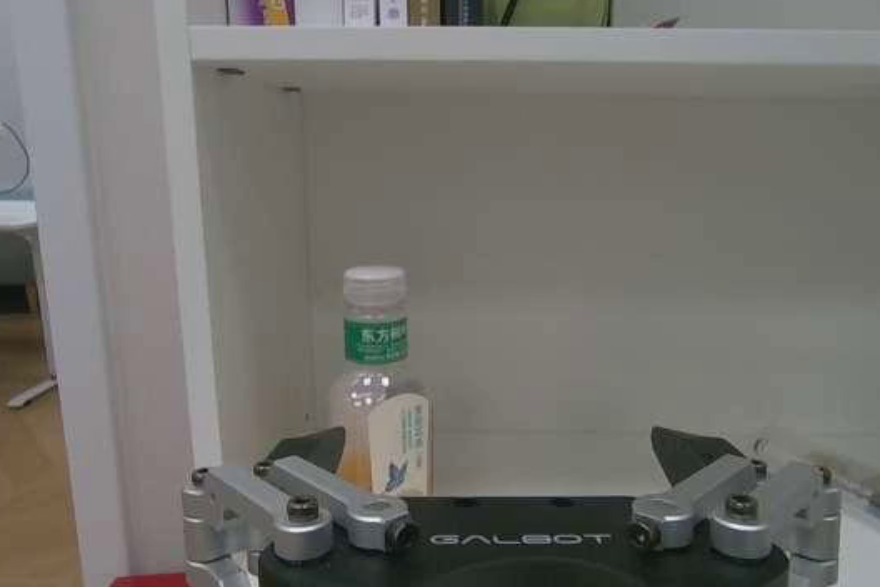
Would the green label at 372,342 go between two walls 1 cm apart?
no
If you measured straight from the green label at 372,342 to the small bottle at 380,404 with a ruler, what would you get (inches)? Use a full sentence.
The green label at 372,342 and the small bottle at 380,404 are 1.5 in apart.
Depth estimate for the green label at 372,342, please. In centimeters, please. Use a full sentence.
Along the camera's viewing axis, the green label at 372,342 is 40.9 cm out.
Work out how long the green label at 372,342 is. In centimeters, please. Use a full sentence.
A ruler laid along the green label at 372,342 would read about 3.9 cm.
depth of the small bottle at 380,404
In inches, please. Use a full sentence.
Looking through the camera, the small bottle at 380,404 is about 16.0 in away.
